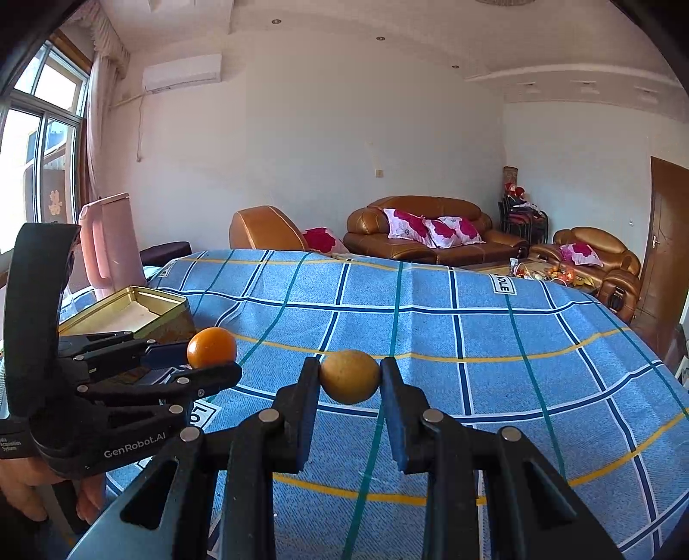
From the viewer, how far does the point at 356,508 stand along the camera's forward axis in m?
0.127

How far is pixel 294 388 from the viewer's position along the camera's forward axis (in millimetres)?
95

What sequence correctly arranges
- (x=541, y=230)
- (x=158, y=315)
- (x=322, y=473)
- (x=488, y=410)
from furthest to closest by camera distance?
(x=541, y=230)
(x=158, y=315)
(x=488, y=410)
(x=322, y=473)

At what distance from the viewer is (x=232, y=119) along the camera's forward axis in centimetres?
191.1

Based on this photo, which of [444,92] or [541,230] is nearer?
[444,92]

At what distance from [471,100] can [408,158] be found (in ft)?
5.531

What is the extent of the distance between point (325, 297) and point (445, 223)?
2.599m

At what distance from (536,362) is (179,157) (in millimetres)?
2753

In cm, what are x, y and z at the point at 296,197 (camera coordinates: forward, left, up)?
(247.2, 50.9, 99.1)

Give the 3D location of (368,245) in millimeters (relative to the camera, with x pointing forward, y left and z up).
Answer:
(2327, -189, 457)

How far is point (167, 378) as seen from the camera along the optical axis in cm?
23.5

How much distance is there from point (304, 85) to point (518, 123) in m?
3.407

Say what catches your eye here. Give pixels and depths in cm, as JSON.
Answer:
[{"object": "yellowish fruit", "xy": [350, 377], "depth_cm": 10.7}]

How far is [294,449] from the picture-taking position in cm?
6.7

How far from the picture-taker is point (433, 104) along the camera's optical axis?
2621 mm

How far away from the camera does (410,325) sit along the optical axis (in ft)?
1.032

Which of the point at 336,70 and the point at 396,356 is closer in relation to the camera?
the point at 396,356

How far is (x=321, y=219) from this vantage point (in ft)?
8.725
